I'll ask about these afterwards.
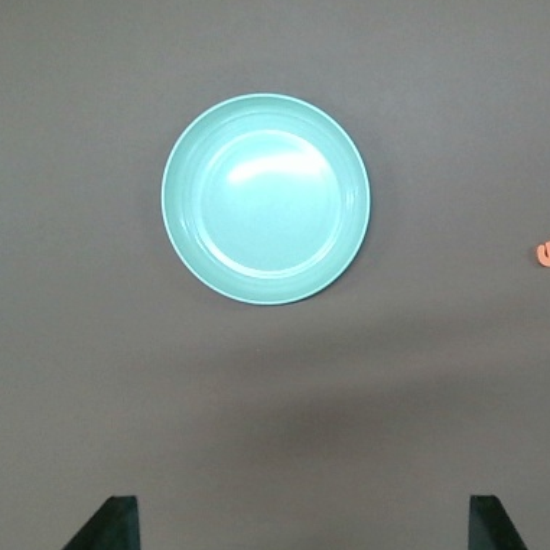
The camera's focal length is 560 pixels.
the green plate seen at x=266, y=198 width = 19.8 cm
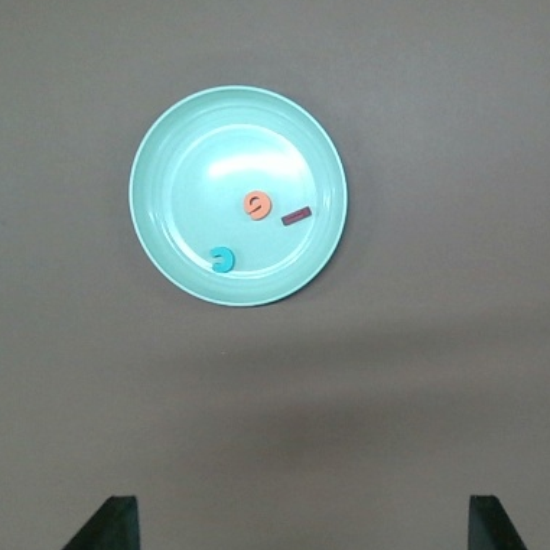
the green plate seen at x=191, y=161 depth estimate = 51.9 cm
